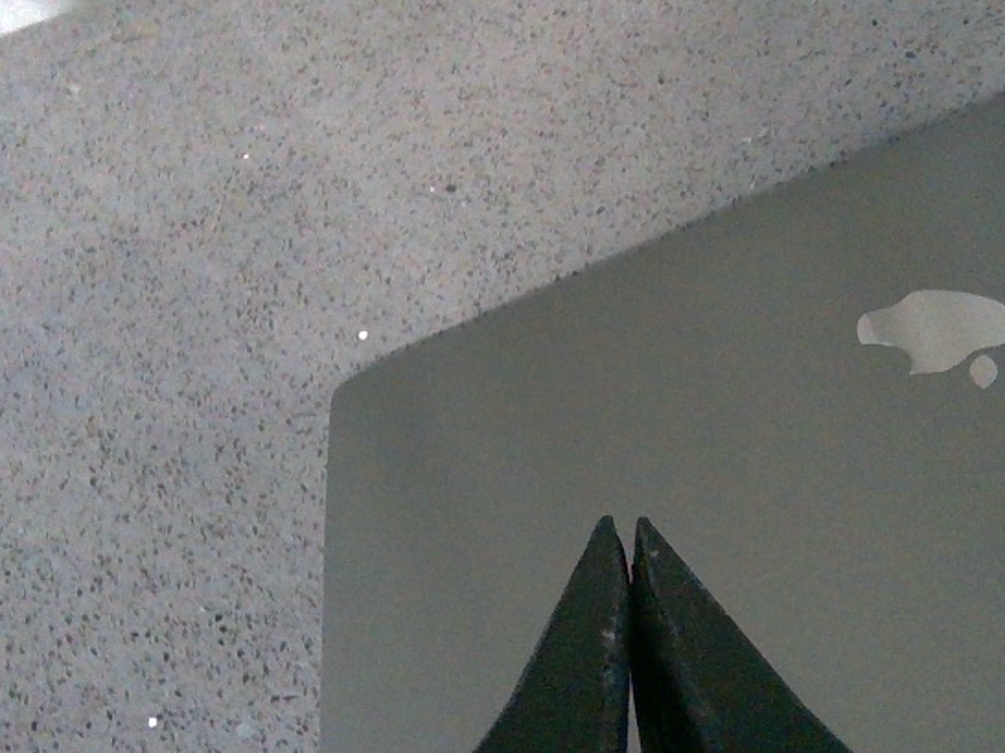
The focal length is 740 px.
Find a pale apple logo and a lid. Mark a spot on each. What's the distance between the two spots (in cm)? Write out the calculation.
Pale apple logo: pixel (937, 330), depth ≈ 23.0 cm
Lid: pixel (768, 545), depth ≈ 21.4 cm
Gap in the image plane ≈ 8.7 cm
Depth gap = 23.0 − 21.4 = 1.6 cm
Distance = √(gap in the image plane² + depth gap²) = √(8.7² + 1.6²) = 8.8 cm
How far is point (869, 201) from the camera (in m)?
0.251
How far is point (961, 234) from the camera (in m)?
0.242
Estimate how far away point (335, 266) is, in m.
0.271
